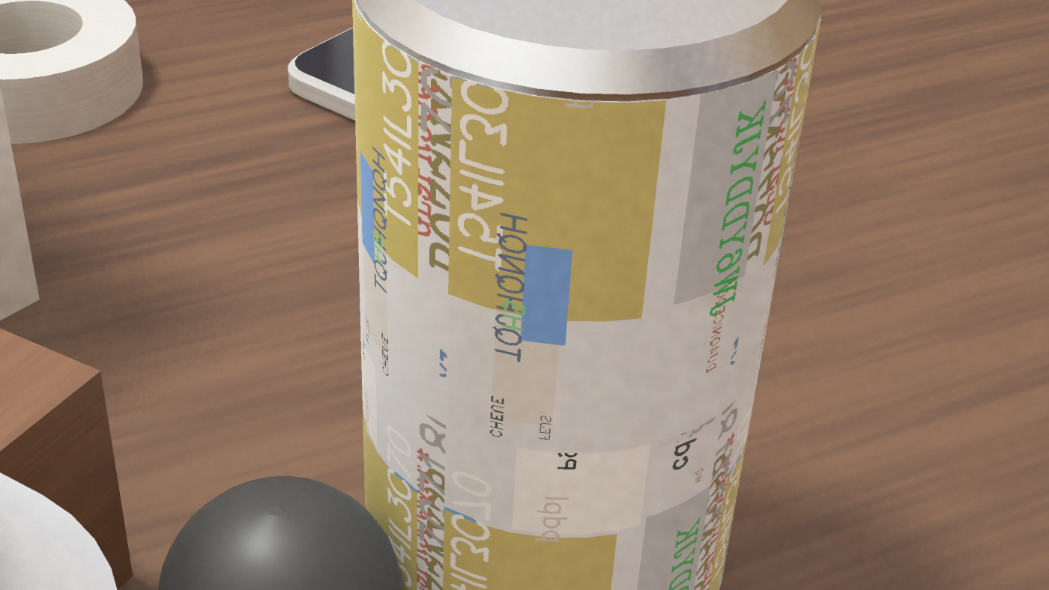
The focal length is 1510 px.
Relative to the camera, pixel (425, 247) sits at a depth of 21.0 cm.
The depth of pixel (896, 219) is 38.5 cm.
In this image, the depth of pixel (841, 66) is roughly 45.2 cm.
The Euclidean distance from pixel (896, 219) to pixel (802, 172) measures 3.0 cm.
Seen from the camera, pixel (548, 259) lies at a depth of 20.2 cm.
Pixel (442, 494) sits 23.5 cm from the camera.
